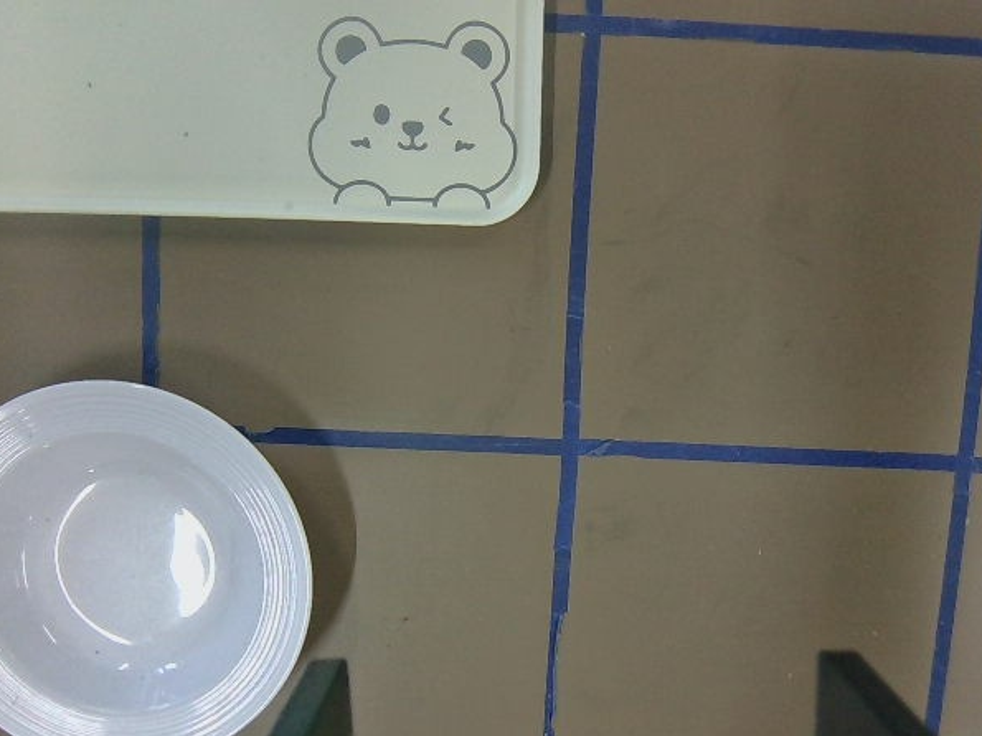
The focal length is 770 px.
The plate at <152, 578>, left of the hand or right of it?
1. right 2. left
2. left

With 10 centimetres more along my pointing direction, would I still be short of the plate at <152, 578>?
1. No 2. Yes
2. Yes

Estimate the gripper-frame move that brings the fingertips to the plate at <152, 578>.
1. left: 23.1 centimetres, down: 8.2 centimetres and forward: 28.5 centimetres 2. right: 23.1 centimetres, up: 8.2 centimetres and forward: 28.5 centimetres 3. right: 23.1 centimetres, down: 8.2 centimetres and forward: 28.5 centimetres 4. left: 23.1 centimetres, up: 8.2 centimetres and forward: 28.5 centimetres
1. left: 23.1 centimetres, down: 8.2 centimetres and forward: 28.5 centimetres

